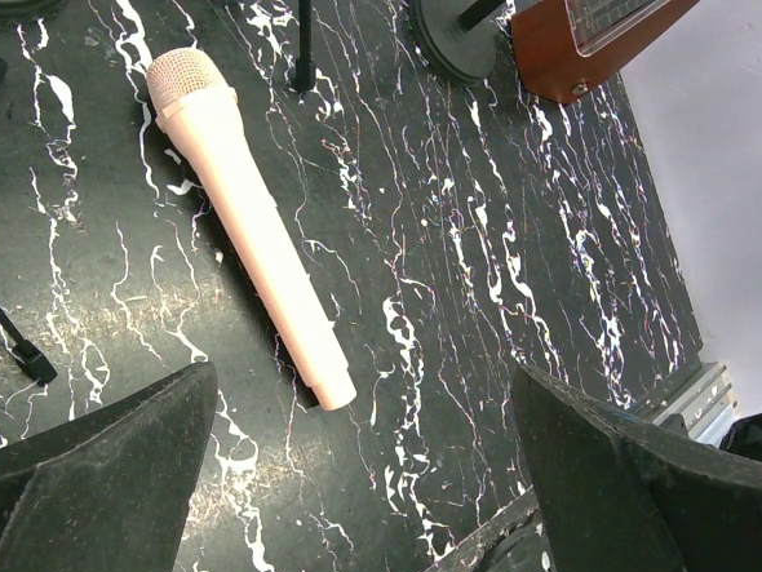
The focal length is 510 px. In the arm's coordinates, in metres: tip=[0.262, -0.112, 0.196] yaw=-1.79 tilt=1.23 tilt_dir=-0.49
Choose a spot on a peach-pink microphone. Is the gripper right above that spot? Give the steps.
Peach-pink microphone: at (194, 102)
Going straight down, the gripper lands at: (176, 411)
Error right in the picture ≈ -0.023 m, after correcting for the viewing angle (in raw pixels, the point is right of the landing spot)
Error up in the picture ≈ 0.166 m
Picture right, in the arm's axes = (cos(yaw), sin(yaw)) = (cos(-1.79), sin(-1.79)) = (-0.217, -0.976)
Picture up, in the arm's axes = (-sin(yaw), cos(yaw)) = (0.976, -0.217)
Move = error right × picture right + error up × picture up = -0.023 × (-0.217, -0.976) + 0.166 × (0.976, -0.217) = (0.167, -0.014) m
New position = tip + move = (0.262, -0.112) + (0.167, -0.014) = (0.429, -0.126) m
Length of the move = √(0.167² + (-0.014)²) = 0.168 m
Lined up (within 0.02 m)? 0.168 ≥ 0.02, so no
